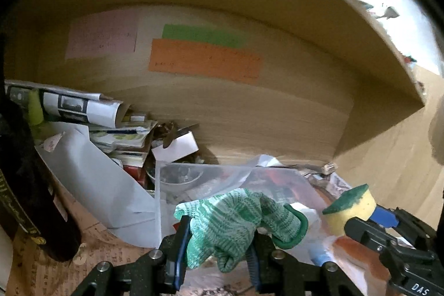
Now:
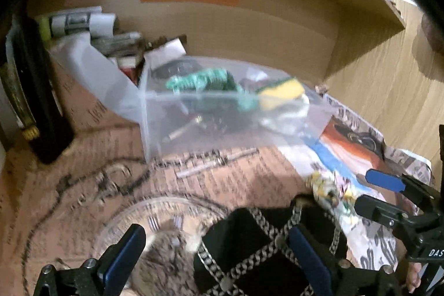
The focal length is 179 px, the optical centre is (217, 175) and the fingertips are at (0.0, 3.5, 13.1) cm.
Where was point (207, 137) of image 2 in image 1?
[219, 272]
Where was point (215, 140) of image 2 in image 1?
[225, 275]
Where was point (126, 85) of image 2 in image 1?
[134, 189]
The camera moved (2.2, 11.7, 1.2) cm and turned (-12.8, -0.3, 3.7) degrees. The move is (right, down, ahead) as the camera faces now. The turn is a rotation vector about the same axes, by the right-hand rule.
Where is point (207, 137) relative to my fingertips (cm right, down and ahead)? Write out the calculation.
Same point in image 1: (219, 272)
Lens distortion: too large to triangulate
Depth by eye ~ 18.6 cm
Right of the camera = (x - centre x) * depth / focal length = (207 - 217) * 18.6 / 179 = -1.0 cm
Down from the camera = (y - centre y) * depth / focal length = (137 - 175) * 18.6 / 179 = -3.9 cm
From the fingertips = (right, down, depth) - fingertips = (-1.0, -3.9, 18.6) - (0.0, 3.5, 13.1) = (-1.0, -7.4, 5.5) cm
Between the fingers? no
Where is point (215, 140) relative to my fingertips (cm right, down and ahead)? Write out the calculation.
Same point in image 1: (225, 275)
Lens distortion: too large to triangulate
Depth by eye ~ 19.2 cm
Right of the camera = (x - centre x) * depth / focal length = (215 - 217) * 19.2 / 179 = -0.2 cm
Down from the camera = (y - centre y) * depth / focal length = (140 - 175) * 19.2 / 179 = -3.8 cm
From the fingertips = (right, down, depth) - fingertips = (-0.2, -3.8, 19.2) - (0.0, 3.5, 13.1) = (-0.2, -7.3, 6.1) cm
Between the fingers? no
